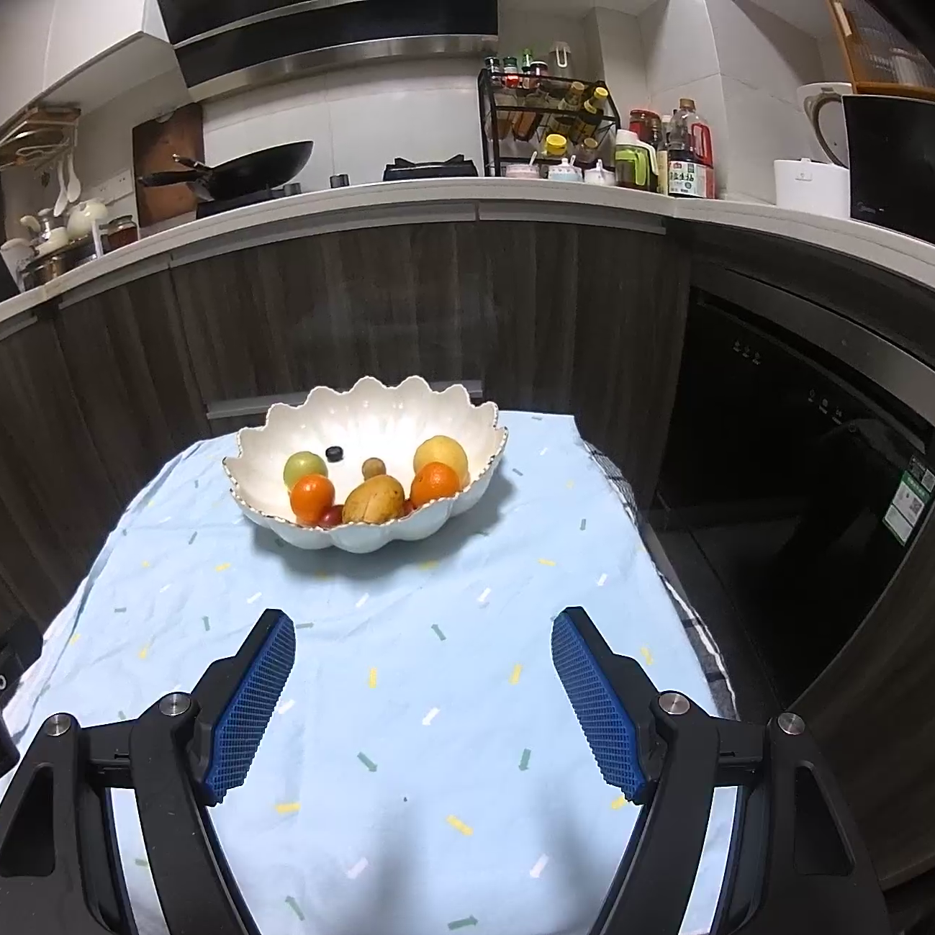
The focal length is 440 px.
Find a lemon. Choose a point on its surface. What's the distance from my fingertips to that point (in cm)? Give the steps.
Where the fingertips would meet: pixel (426, 619), depth ≈ 12.9 cm
Lemon: pixel (442, 450), depth ≈ 42.0 cm
Forward = object depth − fingertip depth = 42.0 − 12.9 = 29.1 cm
Right of the fingertips ≈ 1.7 cm
Down from the fingertips ≈ -8.1 cm
Distance = √(forward² + right² + down²) = √(29.1² + 1.7² + (-8.1)²) = 30.3 cm
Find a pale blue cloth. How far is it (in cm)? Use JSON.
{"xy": [422, 671], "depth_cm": 28.8}
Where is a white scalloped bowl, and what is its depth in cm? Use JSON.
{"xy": [373, 420], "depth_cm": 54.1}
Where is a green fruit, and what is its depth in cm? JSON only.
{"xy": [306, 463], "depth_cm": 43.7}
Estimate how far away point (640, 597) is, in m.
0.31
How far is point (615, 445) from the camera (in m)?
0.89
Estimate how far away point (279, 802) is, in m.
0.21
